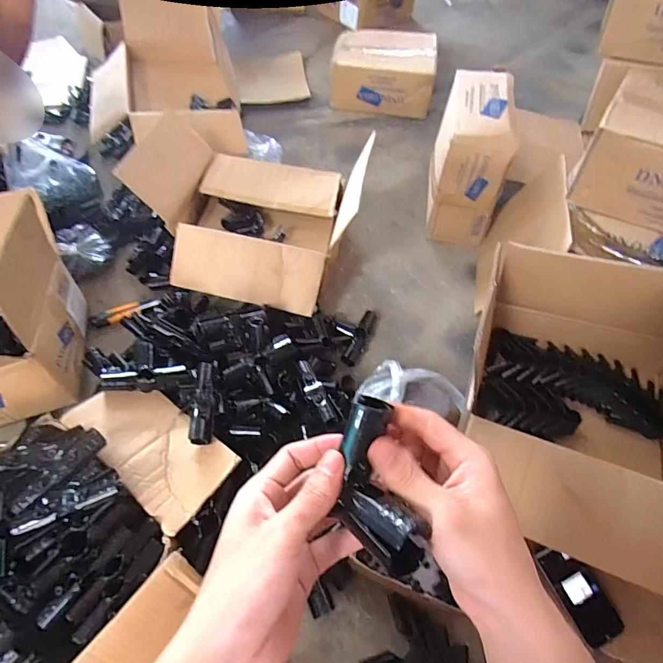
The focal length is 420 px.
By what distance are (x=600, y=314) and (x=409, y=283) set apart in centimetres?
40.2

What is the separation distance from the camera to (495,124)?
900 millimetres

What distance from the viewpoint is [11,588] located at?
0.504 metres

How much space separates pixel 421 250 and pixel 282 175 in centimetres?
39.4

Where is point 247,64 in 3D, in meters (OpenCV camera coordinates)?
(-0.286, -0.908, 1.444)

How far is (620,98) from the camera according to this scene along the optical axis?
76.2 centimetres

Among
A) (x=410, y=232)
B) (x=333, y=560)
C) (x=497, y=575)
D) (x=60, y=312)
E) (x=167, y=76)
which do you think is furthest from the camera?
(x=167, y=76)

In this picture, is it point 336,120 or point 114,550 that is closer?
point 114,550

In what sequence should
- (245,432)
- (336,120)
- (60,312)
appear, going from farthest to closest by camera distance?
(336,120), (60,312), (245,432)

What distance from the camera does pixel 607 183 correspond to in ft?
2.393

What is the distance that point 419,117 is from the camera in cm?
142.2

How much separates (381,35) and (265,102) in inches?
19.04

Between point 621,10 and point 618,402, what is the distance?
76.0 cm

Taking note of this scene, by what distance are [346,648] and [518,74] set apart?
197.7cm

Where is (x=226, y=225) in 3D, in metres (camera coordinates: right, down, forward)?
(-0.238, -0.242, 0.967)

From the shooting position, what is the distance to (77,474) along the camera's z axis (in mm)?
585

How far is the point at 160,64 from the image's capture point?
4.091ft

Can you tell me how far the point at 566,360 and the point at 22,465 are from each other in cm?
89.4

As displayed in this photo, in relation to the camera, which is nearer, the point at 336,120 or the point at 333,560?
the point at 333,560

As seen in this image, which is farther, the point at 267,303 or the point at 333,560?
the point at 267,303

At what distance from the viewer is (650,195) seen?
707 millimetres

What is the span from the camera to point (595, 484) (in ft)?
1.891

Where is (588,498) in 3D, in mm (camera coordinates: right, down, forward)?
(348, 227, 574)
